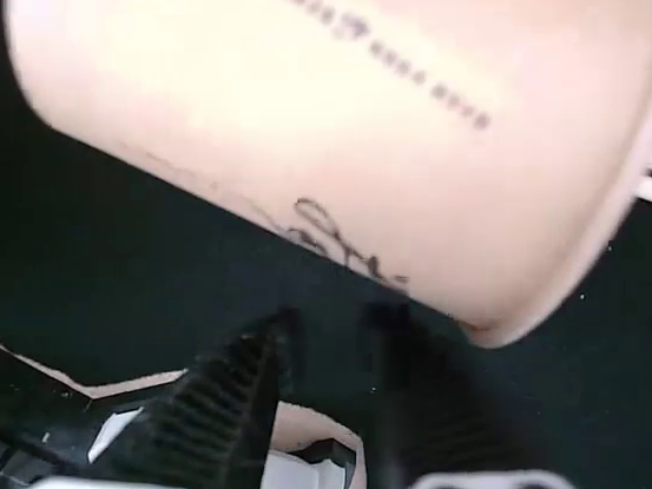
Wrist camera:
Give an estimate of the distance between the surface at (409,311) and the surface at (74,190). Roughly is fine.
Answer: About 0.11 meters
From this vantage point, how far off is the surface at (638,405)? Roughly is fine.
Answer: About 0.19 meters
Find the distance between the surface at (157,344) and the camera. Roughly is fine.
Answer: About 0.19 meters
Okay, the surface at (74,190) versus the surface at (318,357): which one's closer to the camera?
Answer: The surface at (74,190)
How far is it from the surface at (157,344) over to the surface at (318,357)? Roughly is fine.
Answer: About 0.06 meters
